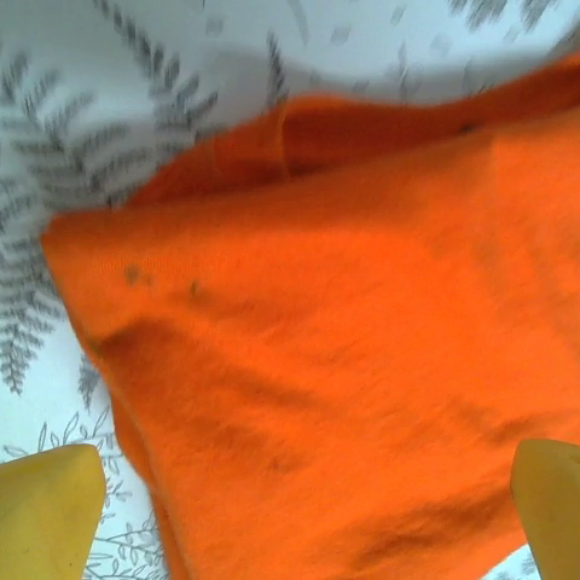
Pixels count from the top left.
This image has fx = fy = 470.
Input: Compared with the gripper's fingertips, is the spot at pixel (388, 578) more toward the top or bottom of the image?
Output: Bottom
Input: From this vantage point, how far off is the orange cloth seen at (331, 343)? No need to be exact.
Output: ~0.14 m
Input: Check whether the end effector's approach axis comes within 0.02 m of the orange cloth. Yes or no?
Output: Yes
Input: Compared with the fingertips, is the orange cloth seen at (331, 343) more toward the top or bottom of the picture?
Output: Top
